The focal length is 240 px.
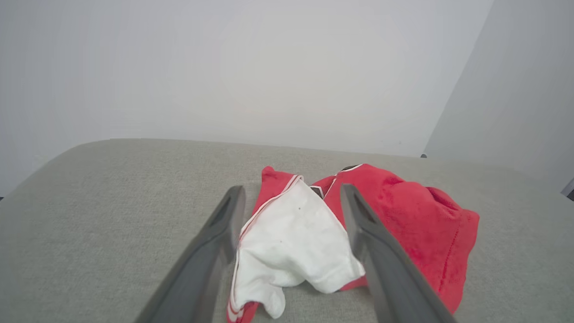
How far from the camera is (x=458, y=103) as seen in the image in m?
0.73

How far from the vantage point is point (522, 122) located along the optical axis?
787 mm

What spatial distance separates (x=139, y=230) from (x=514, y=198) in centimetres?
55.1

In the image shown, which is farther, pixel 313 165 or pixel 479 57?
pixel 479 57

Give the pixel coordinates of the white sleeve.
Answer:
(291, 239)

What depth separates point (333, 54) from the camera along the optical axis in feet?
1.91

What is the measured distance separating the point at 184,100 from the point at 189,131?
0.09 meters

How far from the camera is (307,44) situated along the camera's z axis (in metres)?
0.56

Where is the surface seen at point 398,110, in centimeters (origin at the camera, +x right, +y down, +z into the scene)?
(33.4, -15.2, 70.3)

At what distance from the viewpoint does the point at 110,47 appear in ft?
1.70

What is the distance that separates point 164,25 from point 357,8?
0.43 meters

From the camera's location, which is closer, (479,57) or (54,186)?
(54,186)

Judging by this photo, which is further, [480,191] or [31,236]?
[480,191]

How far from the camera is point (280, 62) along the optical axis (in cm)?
58.0

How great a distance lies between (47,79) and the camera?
538 millimetres

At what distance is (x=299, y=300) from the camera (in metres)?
0.23

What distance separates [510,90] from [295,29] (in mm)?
719

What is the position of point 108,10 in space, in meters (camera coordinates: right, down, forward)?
(-0.364, -0.306, 0.470)
